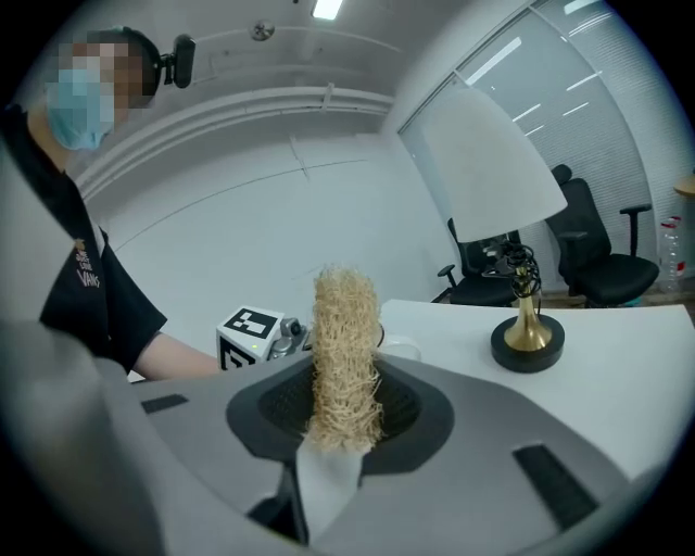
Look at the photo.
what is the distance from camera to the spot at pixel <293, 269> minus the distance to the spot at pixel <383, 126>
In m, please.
-0.41
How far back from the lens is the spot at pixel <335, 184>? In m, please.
1.76
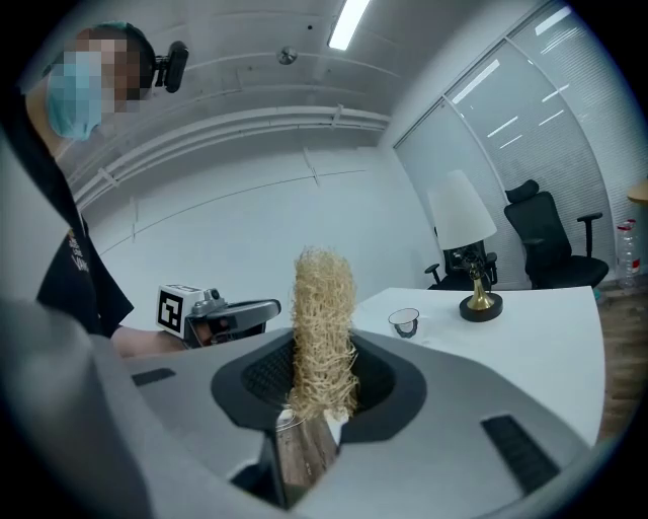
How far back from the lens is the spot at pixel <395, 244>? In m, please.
2.07
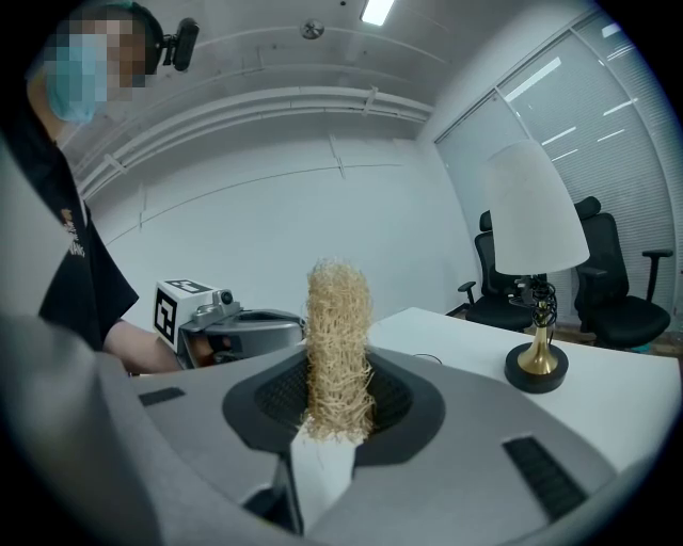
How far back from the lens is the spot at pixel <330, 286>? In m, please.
0.10
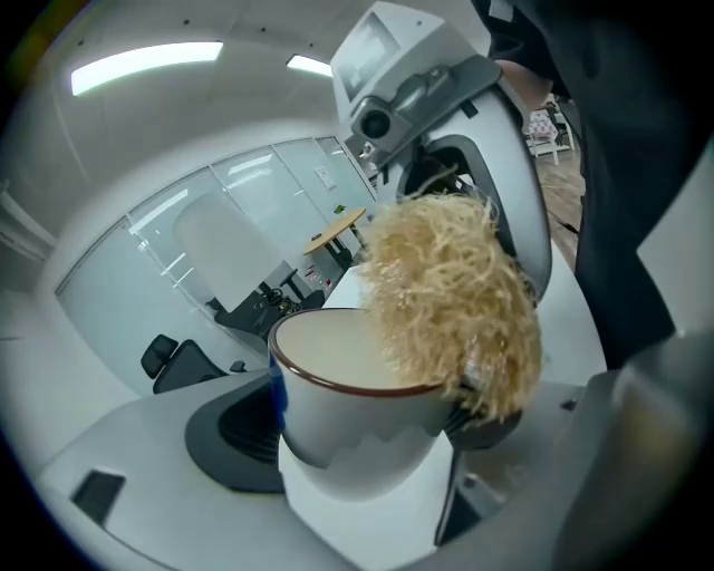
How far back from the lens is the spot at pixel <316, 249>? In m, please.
1.81
